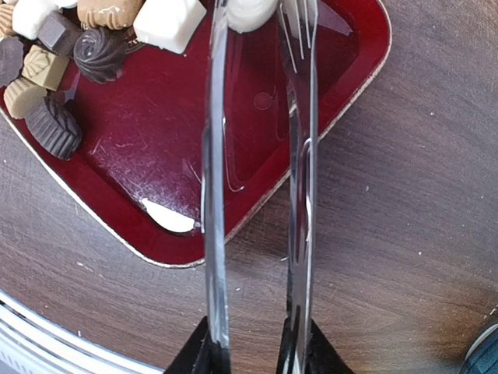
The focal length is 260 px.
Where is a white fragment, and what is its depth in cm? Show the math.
Location: (166, 218)
Edge pixels: (145, 209), (192, 229)
Size in pixels = sqrt((192 - 145)^2 + (229 - 209)^2) = 51 px
Real size ≈ 2.7 cm
Distance = focal length * real size / size in pixels = 260 * 2.7 / 51 = 13.8 cm
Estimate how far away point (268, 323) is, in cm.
14.7
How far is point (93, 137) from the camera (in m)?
0.121
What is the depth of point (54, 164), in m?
0.106
